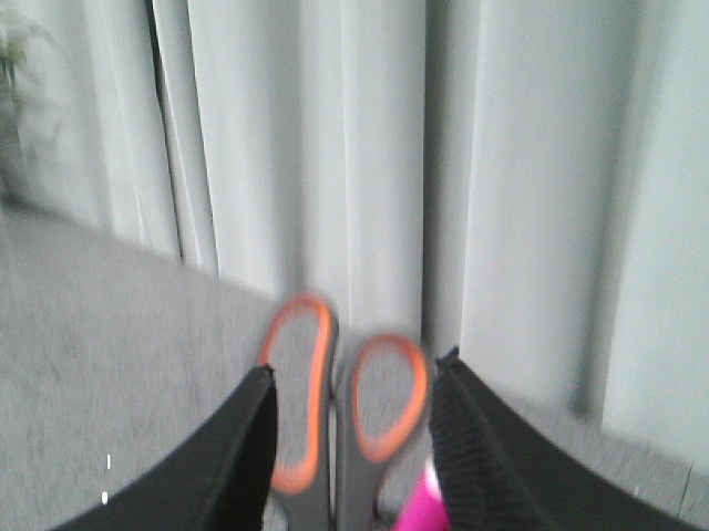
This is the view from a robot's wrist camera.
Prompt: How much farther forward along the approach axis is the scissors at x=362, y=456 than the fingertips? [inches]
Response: 2.6 in

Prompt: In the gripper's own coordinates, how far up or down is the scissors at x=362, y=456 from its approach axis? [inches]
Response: down 2.8 in

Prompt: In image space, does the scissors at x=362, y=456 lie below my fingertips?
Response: yes

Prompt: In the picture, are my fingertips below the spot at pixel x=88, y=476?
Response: no

